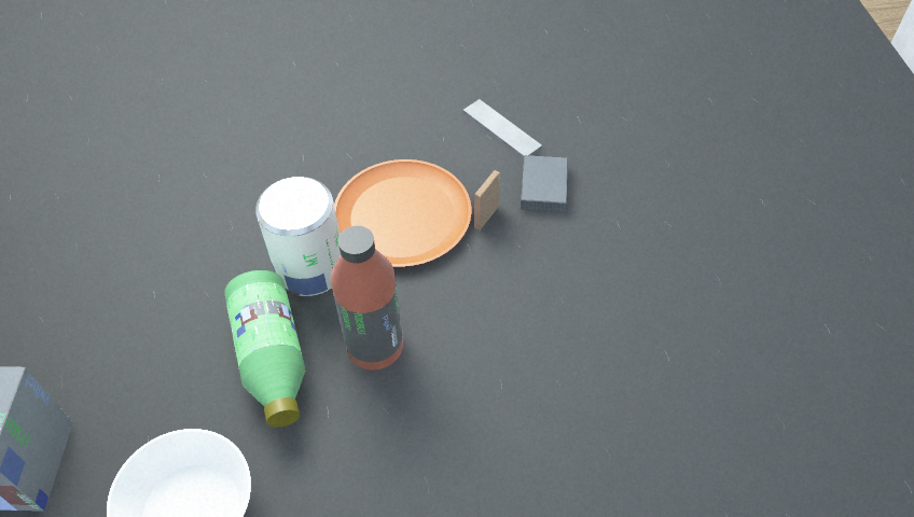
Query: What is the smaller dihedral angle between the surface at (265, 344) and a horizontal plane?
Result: 2°
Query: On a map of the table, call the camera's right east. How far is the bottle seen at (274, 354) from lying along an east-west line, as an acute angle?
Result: 72°
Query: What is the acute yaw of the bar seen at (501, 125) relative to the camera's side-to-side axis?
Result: 48°
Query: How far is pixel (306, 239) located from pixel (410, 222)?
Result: 16 cm
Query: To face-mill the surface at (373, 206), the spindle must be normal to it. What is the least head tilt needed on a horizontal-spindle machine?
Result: 90°
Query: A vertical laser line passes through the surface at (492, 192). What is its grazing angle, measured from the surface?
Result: 1°
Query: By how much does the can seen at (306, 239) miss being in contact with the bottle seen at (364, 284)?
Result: 5 cm
